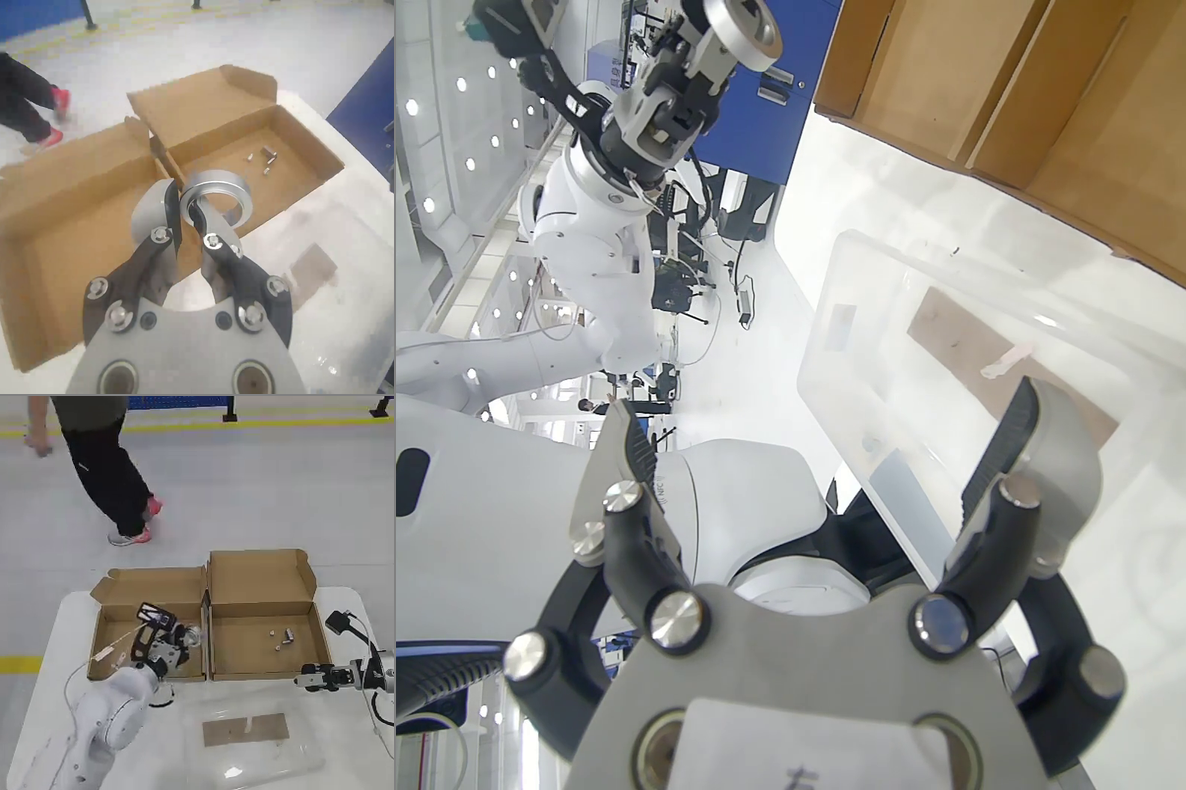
Estimate how far the surface at (1039, 236) lies from the surface at (1114, 436) in the physical scene. A rough figure will do.
About 6 in, straight-line.
What's the range from the camera to the surface at (1154, 735)? A rough figure will do.
Approximately 8 in.
How far away from the viewer does the surface at (482, 154) sit? A rough figure will do.
The camera is 166 in from the surface at (482, 154).
